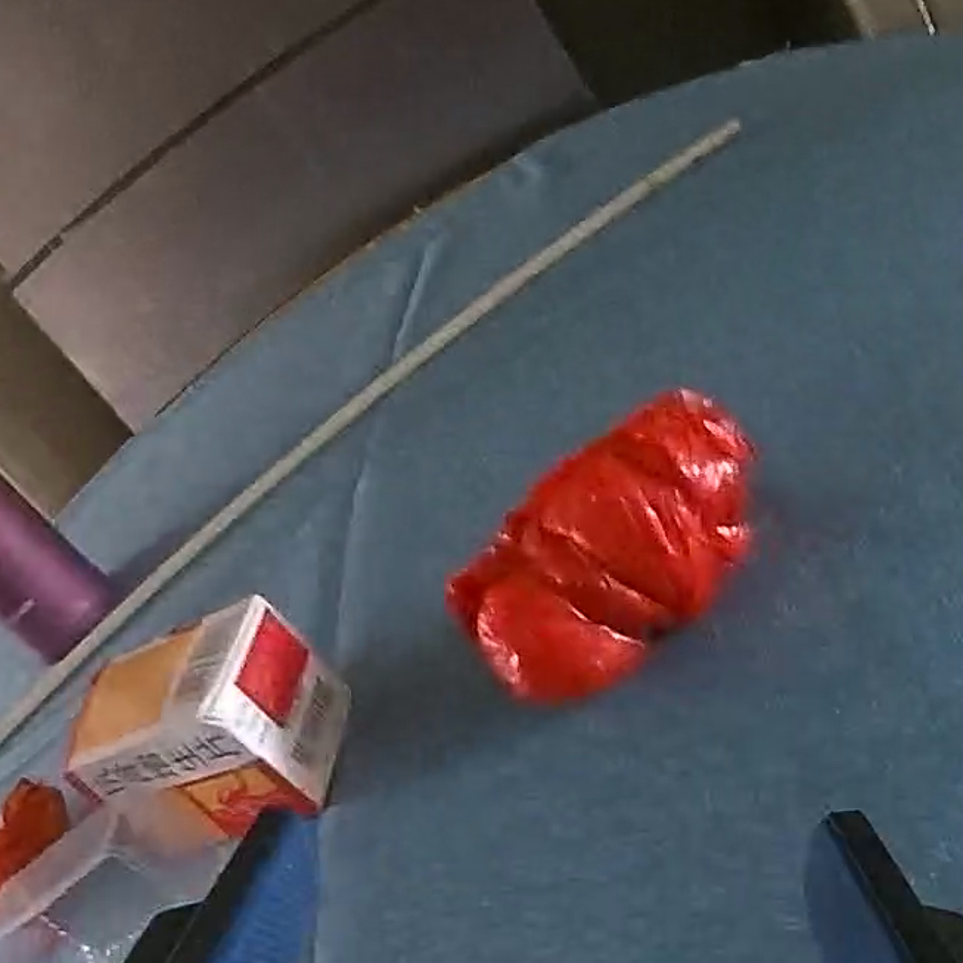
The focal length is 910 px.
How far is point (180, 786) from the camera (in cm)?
24.5
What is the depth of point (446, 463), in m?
0.349
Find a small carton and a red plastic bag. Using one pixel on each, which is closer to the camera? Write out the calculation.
Small carton: pixel (207, 727), depth ≈ 22.6 cm
Red plastic bag: pixel (624, 541), depth ≈ 20.2 cm
Compare the depths: 20.2 < 22.6
Answer: red plastic bag
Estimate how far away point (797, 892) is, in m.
0.164
